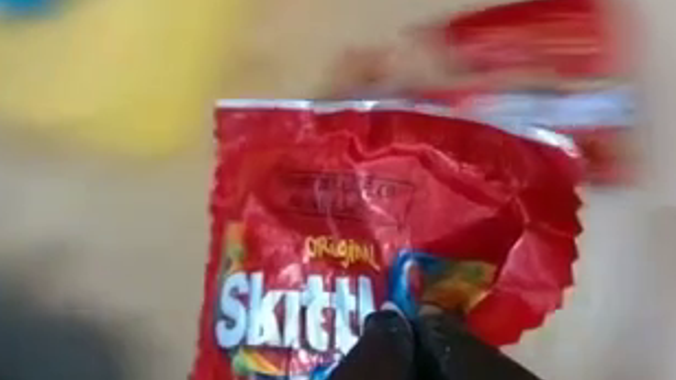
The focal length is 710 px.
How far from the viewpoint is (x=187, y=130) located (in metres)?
0.28

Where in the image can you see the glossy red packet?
(369,266)

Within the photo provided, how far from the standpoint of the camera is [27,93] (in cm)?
30.3

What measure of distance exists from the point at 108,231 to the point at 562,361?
0.578 ft

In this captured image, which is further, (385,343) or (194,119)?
(194,119)

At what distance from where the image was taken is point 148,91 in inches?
11.48

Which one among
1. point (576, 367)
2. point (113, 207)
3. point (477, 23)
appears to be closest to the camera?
point (576, 367)

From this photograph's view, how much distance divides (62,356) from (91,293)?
2.6 centimetres

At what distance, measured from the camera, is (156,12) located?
30.0 cm

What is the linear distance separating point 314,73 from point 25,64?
0.13 m

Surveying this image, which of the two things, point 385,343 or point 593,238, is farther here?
point 593,238

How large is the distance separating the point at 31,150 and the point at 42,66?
0.04 m

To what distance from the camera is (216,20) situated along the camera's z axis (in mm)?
292

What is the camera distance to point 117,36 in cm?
30.1

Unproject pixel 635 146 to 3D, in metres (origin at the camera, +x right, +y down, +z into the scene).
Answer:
(0.103, -0.015, 0.245)

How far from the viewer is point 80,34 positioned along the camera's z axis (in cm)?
30.5

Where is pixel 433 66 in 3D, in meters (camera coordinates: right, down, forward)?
(0.036, -0.046, 0.267)

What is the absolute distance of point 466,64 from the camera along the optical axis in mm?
258
